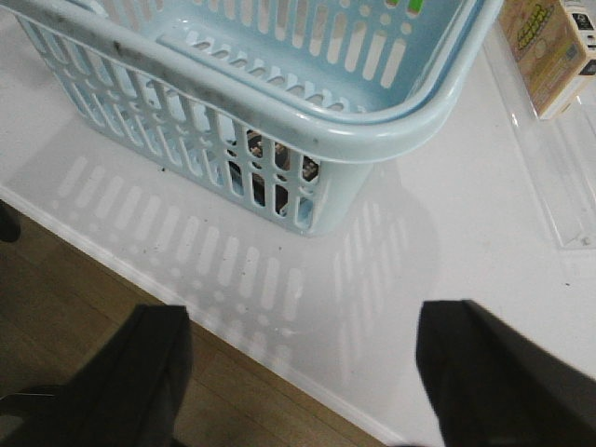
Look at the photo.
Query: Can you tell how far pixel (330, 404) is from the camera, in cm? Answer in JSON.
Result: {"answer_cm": 32.6}
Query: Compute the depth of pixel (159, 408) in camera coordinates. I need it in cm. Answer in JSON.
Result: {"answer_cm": 8.3}
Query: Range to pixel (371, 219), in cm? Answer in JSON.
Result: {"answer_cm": 39.8}
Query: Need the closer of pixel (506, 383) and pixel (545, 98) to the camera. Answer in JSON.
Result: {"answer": "pixel (506, 383)"}
